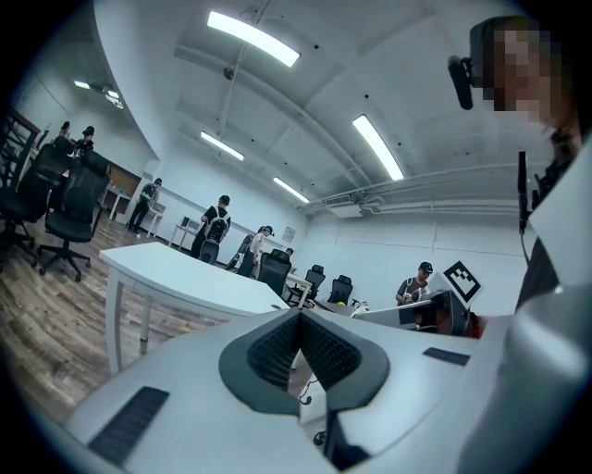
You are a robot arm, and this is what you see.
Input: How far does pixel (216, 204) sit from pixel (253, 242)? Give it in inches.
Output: 100.9 in
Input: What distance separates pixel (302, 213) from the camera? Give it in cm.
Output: 565.2 cm
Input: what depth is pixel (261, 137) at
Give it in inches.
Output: 120.4 in
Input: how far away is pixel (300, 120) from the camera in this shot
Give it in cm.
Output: 223.5 cm
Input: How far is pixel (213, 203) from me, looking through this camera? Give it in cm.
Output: 402.8 cm
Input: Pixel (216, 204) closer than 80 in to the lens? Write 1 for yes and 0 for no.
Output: 0
